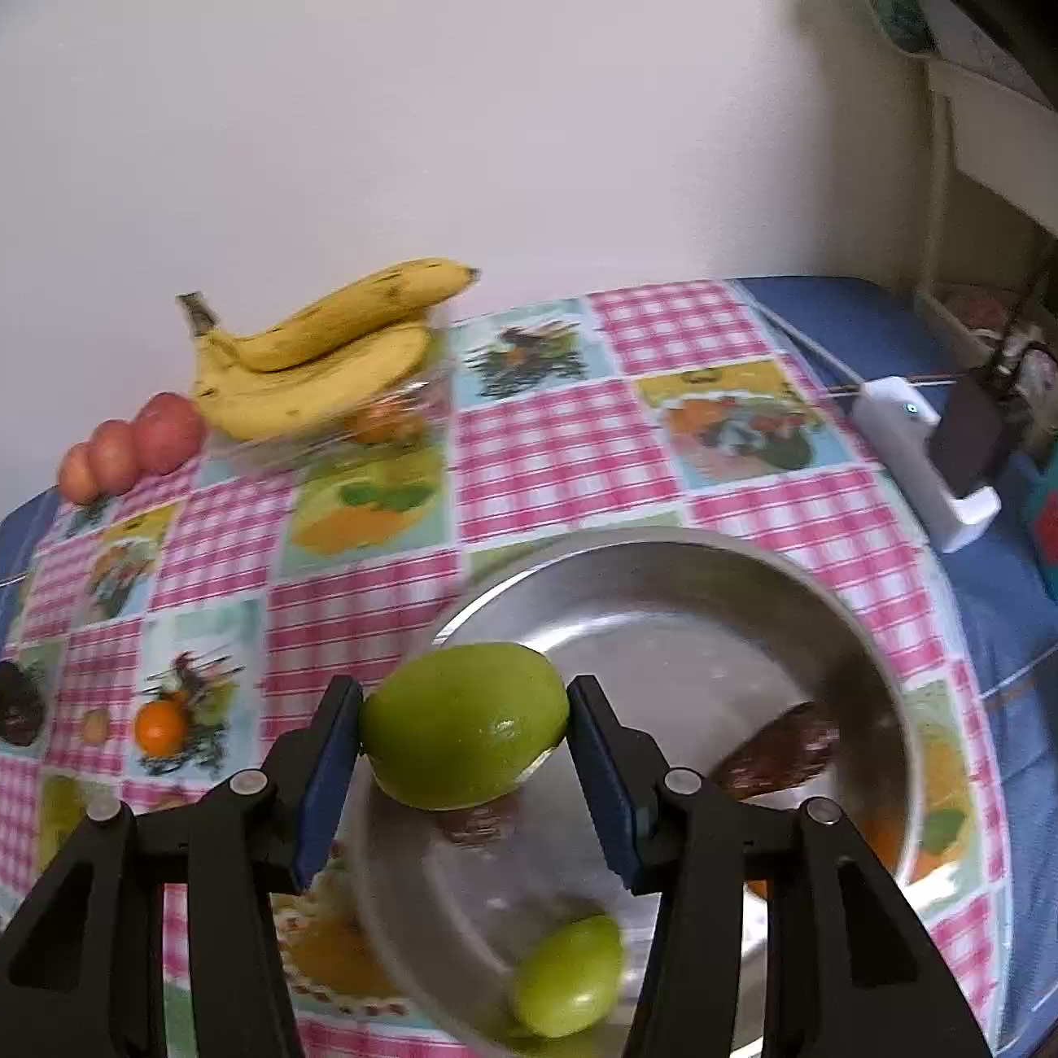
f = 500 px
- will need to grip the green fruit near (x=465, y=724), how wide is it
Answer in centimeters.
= 4.8
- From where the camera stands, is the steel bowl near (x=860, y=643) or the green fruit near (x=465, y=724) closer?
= green fruit
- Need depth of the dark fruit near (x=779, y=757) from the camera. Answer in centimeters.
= 15.3
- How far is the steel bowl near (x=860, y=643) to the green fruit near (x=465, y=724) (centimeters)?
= 17.1
